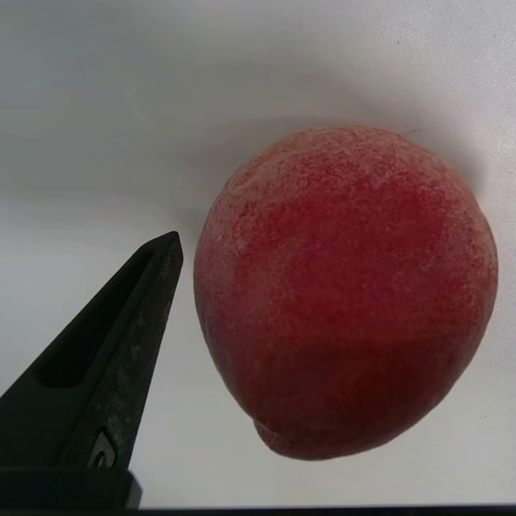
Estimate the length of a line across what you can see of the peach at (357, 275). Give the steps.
Actual span ~ 6.1 cm
Edges: (218, 369), (474, 197)
Span in pixels = sqrt((474 - 218)**2 + (369 - 197)**2) = 308 px
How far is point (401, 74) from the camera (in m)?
0.127
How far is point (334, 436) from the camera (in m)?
0.084
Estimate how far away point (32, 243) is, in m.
0.154
